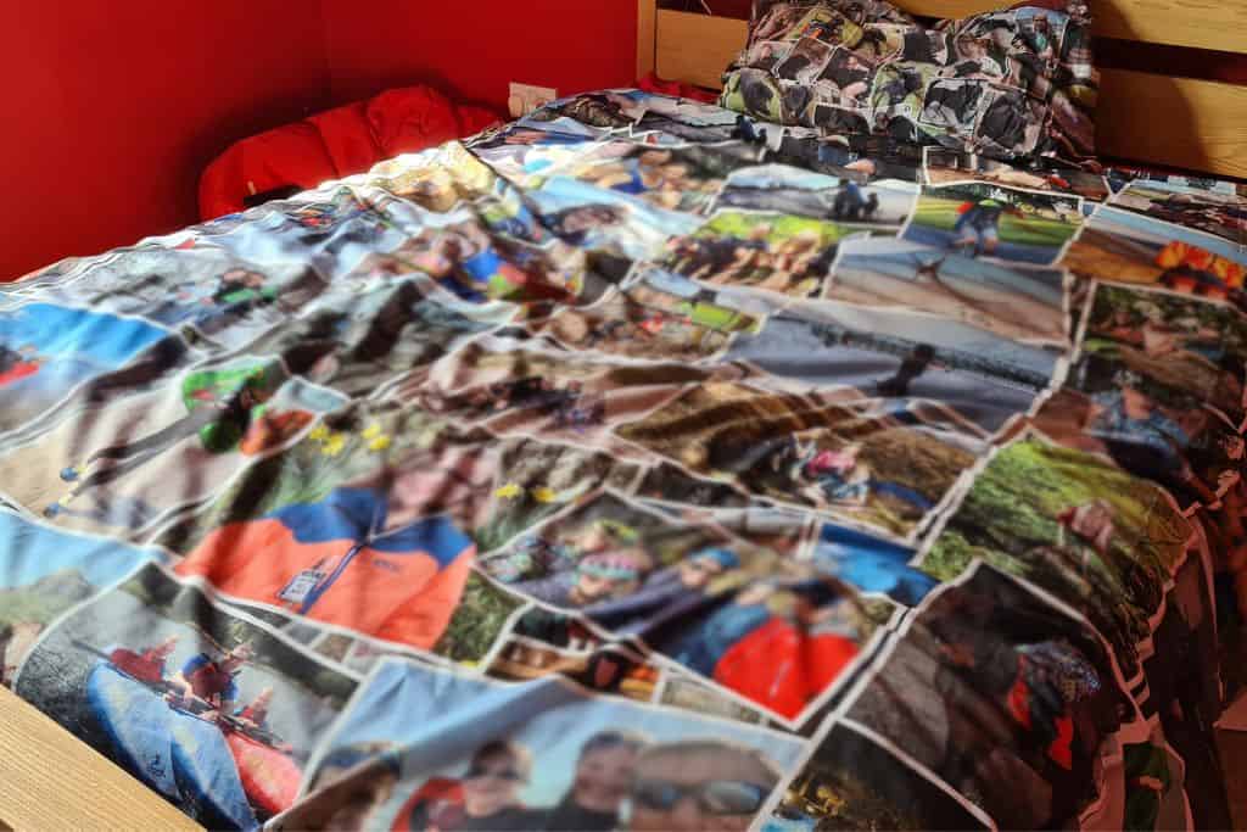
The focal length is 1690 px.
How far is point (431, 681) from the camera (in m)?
1.740
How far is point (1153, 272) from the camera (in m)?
2.303
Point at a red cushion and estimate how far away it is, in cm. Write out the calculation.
Pixel: (334, 146)
Edge pixels: (200, 186), (491, 111)
Size in pixels = sqrt((491 - 200)^2 + (186 - 111)^2) = 301 px
True size ≈ 58.0 cm
Depth = focal length * true size / size in pixels = 1690 * 58.0 / 301 = 325.6 cm
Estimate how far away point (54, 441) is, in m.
2.001
